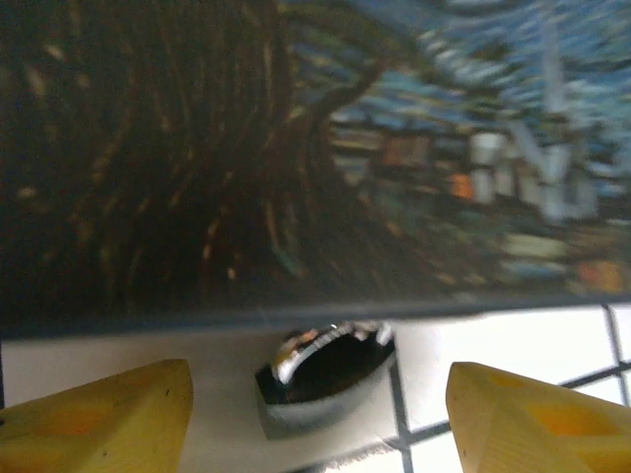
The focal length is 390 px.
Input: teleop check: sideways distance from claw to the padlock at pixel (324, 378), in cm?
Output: 0.1 cm to the right
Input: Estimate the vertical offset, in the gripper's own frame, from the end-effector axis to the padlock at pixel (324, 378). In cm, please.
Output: 0.9 cm up
